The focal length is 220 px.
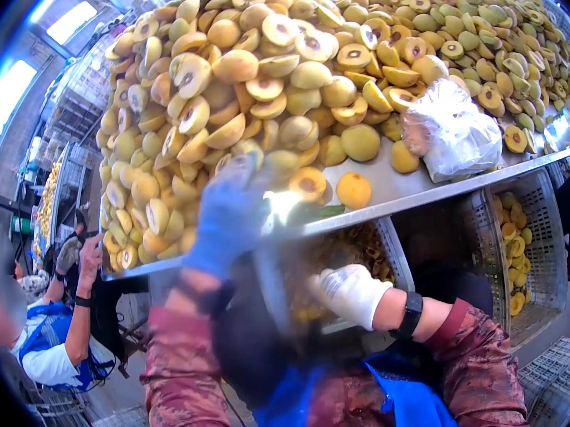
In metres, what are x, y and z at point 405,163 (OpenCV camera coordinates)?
(0.217, -0.093, 0.347)

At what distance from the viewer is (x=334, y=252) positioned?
64.3 cm

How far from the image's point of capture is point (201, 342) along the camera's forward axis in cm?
22.3

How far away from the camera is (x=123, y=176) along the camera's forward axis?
1.299ft

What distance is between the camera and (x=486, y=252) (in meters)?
0.438

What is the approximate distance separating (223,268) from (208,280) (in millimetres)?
25

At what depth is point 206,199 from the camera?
272 mm

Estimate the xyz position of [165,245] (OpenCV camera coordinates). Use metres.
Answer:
(-0.263, 0.069, 0.426)

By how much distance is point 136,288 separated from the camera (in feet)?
2.322

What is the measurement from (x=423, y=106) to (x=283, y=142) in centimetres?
24.2

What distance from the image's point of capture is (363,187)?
1.174ft

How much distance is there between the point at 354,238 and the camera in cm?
61.9

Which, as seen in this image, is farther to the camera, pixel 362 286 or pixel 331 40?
pixel 331 40

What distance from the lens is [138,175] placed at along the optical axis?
41.9cm

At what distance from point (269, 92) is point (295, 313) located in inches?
21.24

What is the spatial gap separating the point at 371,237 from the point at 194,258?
1.666 ft

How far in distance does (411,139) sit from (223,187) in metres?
0.310

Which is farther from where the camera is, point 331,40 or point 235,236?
point 331,40

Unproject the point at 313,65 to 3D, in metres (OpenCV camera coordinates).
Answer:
(0.041, -0.245, 0.301)

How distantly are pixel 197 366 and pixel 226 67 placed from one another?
16.43 inches
